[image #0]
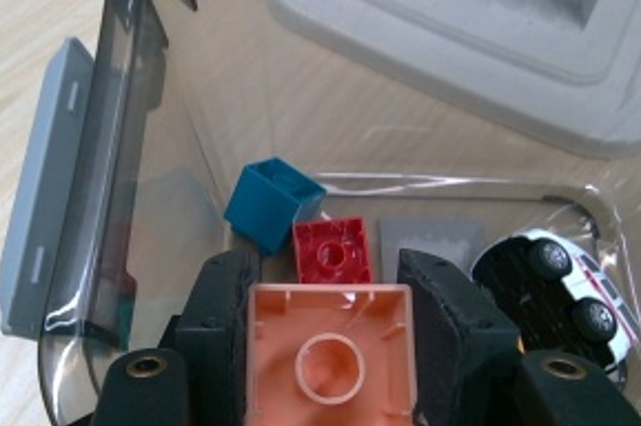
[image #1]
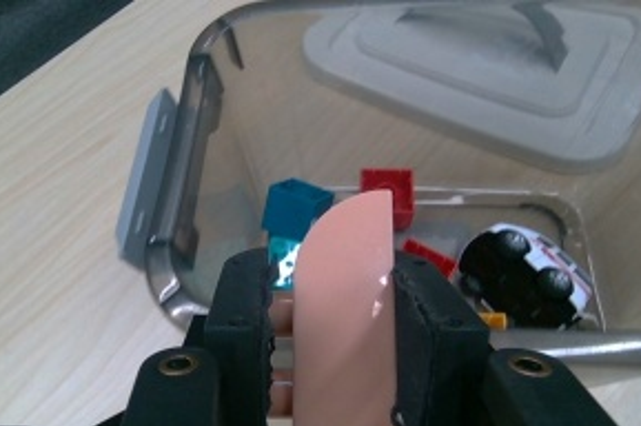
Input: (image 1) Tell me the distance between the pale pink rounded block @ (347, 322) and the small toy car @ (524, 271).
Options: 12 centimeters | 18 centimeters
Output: 18 centimeters
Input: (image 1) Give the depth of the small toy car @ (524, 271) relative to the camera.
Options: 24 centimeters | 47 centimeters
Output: 24 centimeters
